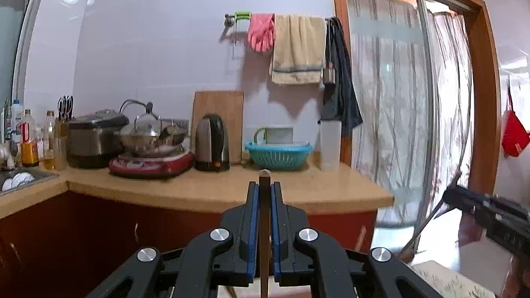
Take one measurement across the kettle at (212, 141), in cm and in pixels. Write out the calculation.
Physical size ~ 13.8 cm
Endpoints: (195, 143), (228, 141)
Size in pixels = sqrt((228 - 195)**2 + (143 - 141)**2) = 33 px
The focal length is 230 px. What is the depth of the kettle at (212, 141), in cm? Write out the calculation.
Distance = focal length * physical size / size in pixels = 230 * 13.8 / 33 = 96.2 cm
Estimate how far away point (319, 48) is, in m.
1.08
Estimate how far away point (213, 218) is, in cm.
63.1
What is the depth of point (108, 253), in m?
0.65
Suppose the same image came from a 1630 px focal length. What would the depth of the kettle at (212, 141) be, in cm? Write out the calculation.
Distance = focal length * physical size / size in pixels = 1630 * 13.8 / 33 = 681.6 cm
